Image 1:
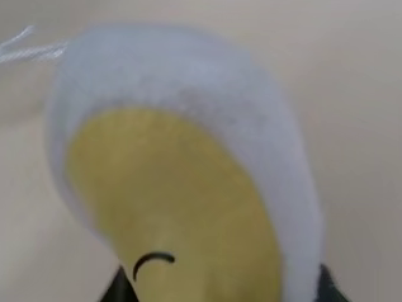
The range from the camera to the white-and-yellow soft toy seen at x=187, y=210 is 6.4 centimeters.
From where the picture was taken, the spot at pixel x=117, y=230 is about 6.8 centimeters away.
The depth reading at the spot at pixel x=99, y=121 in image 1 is 7.4 centimeters.
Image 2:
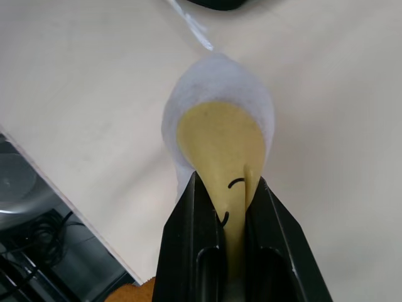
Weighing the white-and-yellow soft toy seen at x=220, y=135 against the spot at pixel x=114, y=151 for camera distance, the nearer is the white-and-yellow soft toy seen at x=220, y=135.
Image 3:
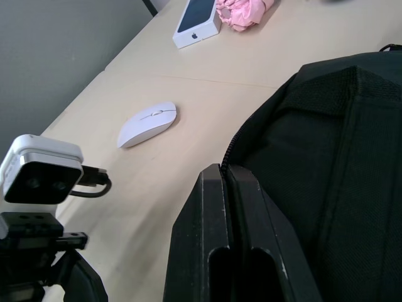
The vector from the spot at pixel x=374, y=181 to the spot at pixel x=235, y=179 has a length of 5.0 centimeters.
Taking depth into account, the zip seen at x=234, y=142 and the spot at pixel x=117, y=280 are 21.8 centimeters apart.
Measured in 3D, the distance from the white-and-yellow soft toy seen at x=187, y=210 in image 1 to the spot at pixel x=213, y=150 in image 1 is 0.9 centimeters.
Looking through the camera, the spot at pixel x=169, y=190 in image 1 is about 6.5 centimeters away.
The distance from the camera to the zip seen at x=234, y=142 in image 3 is 10.8 centimeters.
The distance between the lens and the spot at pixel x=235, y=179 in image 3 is 7.8 centimeters.
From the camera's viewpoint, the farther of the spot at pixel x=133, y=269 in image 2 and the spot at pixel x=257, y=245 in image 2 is the spot at pixel x=133, y=269 in image 2.
